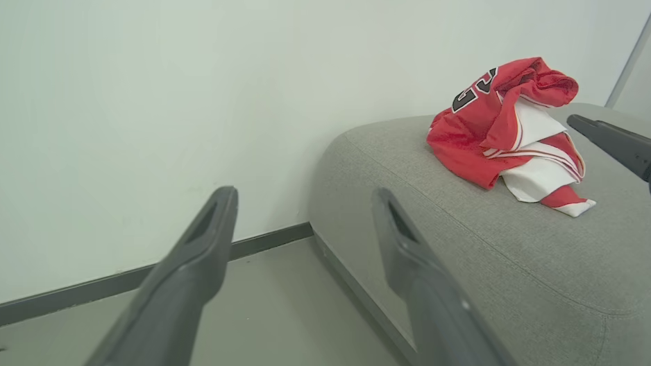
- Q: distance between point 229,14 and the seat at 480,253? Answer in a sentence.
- distance from point 229,14 to the seat at 480,253 is roughly 0.518 metres
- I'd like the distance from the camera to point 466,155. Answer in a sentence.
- Measured from the camera, point 466,155 is 0.542 metres away.
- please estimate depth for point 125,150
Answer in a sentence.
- From the lens, point 125,150 is about 0.542 metres away.
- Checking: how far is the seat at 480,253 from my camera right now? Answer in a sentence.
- From the lens, the seat at 480,253 is about 0.455 metres away.
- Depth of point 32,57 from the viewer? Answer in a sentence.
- Measured from the camera, point 32,57 is 0.416 metres away.
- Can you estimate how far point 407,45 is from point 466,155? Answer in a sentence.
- Between point 466,155 and point 407,45, the distance is 0.351 metres.
